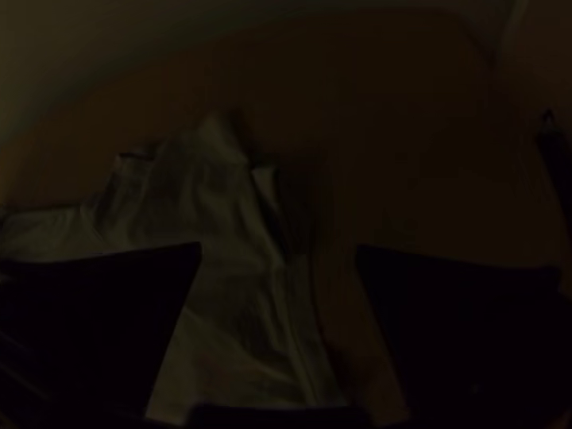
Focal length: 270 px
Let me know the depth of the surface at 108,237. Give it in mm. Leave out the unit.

233

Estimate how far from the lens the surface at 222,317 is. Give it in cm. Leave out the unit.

21.4

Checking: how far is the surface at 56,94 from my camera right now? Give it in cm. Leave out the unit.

35.3

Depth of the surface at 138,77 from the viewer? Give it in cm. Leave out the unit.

33.1

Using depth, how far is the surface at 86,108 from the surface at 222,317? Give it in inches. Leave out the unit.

15.5

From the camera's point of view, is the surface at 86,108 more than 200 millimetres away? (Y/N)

Y

